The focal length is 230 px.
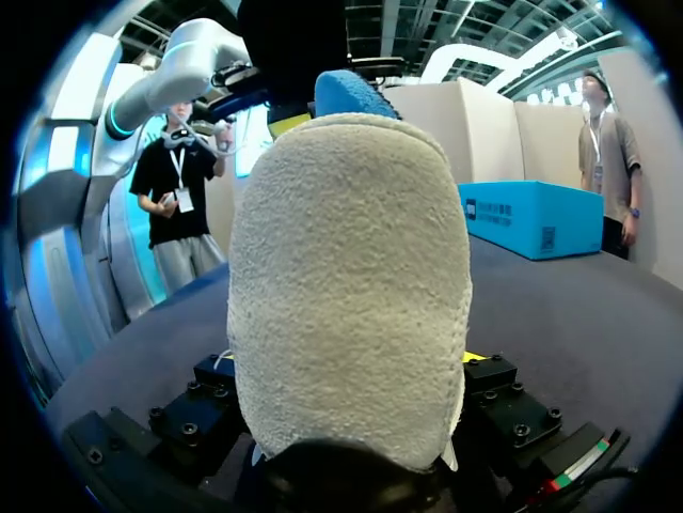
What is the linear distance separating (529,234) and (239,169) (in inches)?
83.01

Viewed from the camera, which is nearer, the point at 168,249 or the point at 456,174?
the point at 168,249

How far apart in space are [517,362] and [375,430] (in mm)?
141

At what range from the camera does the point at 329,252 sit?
50mm

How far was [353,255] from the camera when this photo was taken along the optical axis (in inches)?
1.95

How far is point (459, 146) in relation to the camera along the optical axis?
4.613 feet

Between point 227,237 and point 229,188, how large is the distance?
1.614ft

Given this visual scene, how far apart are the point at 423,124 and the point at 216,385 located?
1.94 m

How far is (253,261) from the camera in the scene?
0.177 ft

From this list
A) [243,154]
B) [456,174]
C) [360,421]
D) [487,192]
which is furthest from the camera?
[243,154]

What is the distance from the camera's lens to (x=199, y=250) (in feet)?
3.13

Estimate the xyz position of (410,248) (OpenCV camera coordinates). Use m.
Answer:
(0.013, -0.003, 0.051)

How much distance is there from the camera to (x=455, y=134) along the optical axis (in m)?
1.39

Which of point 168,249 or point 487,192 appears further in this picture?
point 168,249

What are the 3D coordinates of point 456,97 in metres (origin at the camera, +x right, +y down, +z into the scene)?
(0.778, -1.288, 1.272)

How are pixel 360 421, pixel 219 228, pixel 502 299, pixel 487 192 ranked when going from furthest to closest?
pixel 219 228
pixel 487 192
pixel 502 299
pixel 360 421

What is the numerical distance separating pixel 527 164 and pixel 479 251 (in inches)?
78.86

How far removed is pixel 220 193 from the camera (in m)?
1.86

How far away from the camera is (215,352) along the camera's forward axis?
161mm

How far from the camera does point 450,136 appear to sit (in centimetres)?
141.4

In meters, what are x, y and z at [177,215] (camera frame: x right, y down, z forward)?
(-0.870, -0.234, 0.822)

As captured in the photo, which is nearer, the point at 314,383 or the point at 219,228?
the point at 314,383

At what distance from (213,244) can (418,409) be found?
1.31 m
